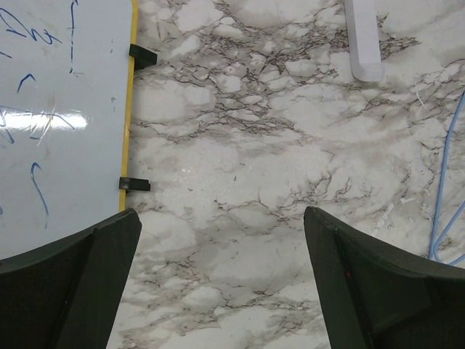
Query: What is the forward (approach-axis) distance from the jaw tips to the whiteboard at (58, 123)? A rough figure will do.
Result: 14 cm
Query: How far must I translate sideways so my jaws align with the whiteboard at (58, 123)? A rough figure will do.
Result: 16 cm left
